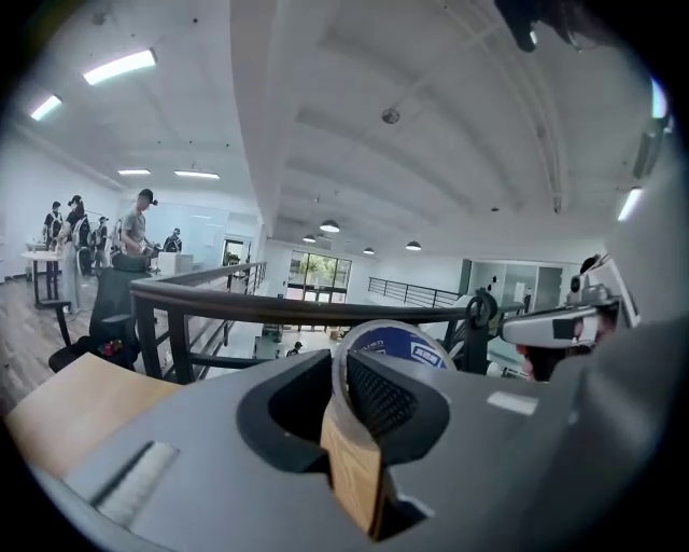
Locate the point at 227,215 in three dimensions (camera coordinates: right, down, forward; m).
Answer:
(-3.464, -1.795, 4.189)

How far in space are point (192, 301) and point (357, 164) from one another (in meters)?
4.374

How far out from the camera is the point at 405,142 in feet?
8.637

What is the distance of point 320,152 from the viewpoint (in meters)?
3.291

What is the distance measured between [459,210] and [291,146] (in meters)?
5.703

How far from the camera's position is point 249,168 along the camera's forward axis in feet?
5.349

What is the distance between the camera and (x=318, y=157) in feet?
11.495

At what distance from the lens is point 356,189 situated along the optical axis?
4792mm

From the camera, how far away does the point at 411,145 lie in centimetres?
264.8

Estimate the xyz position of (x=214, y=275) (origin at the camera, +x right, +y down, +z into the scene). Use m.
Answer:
(-0.967, 0.012, 1.054)

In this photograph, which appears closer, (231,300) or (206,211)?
(231,300)

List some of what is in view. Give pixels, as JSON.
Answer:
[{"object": "blue-printed core", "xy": [397, 342]}]

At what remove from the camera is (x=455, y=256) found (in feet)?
18.174

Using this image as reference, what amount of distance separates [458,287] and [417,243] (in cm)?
236.6

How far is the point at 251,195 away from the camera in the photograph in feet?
14.685

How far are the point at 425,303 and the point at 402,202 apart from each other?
4152mm

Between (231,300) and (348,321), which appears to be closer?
(231,300)

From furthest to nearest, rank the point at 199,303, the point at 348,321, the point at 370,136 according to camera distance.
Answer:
the point at 370,136 → the point at 348,321 → the point at 199,303
